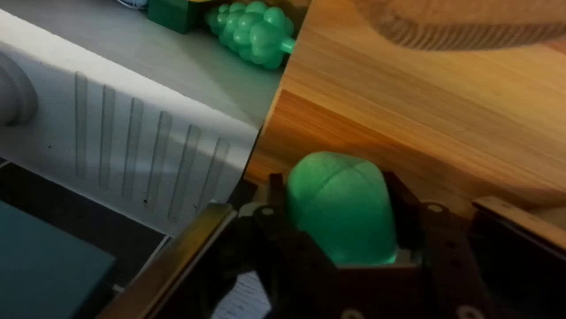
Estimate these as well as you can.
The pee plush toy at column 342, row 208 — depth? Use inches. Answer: 5.3in.
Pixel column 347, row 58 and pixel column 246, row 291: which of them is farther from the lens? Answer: Pixel column 246, row 291.
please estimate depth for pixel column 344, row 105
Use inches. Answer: 6.1in.
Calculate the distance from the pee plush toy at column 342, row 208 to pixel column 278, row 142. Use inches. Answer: 2.3in.
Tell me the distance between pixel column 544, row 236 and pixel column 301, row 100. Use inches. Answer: 4.2in.
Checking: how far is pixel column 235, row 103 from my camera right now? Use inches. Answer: 7.5in.
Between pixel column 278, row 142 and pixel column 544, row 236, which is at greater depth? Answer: Pixel column 278, row 142.
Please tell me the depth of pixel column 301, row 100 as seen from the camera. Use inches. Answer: 6.2in.
